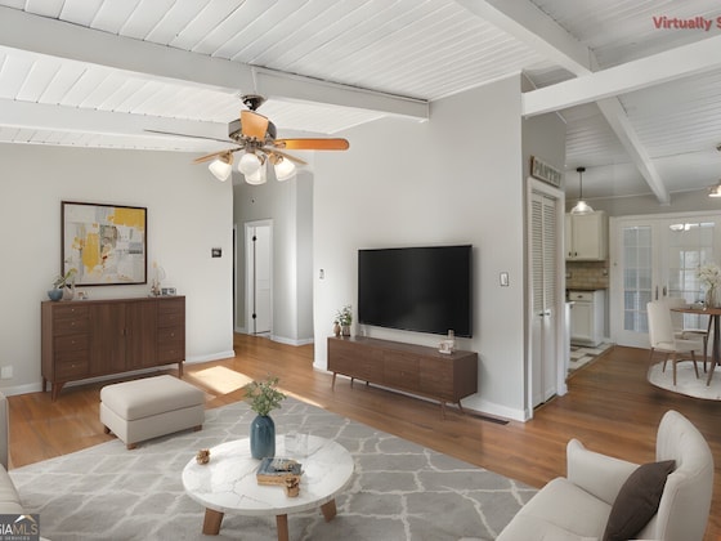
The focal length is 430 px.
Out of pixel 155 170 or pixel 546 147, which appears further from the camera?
pixel 155 170

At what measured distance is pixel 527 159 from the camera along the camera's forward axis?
12.4 feet

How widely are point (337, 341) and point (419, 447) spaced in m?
1.81

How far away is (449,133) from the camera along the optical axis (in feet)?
13.7

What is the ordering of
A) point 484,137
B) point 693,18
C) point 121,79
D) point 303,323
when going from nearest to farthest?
point 693,18, point 121,79, point 484,137, point 303,323

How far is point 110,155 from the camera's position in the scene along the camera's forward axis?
5.22 m

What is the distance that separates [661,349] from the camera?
16.0ft

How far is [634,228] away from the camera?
5.22 m

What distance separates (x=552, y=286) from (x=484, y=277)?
1.01 meters

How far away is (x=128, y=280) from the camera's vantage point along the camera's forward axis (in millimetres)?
5400

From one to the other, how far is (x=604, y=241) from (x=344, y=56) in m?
5.22

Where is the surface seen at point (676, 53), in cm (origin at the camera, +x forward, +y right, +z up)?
(281, 211, 145)

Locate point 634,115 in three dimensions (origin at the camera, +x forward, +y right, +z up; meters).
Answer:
(4.19, 2.72, 1.54)

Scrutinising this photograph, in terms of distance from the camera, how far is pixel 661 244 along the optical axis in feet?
15.5

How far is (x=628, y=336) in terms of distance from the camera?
5.48 m

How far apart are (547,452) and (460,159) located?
104 inches

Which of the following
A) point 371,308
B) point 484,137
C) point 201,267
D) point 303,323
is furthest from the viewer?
point 303,323

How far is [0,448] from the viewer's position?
93.2 inches

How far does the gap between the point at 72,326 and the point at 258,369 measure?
83.6 inches

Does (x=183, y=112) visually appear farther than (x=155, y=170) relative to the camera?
No

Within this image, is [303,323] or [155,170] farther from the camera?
[303,323]

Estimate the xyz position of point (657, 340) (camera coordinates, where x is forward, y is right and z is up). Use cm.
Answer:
(490, 345, -82)

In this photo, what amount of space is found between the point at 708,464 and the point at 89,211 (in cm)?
582
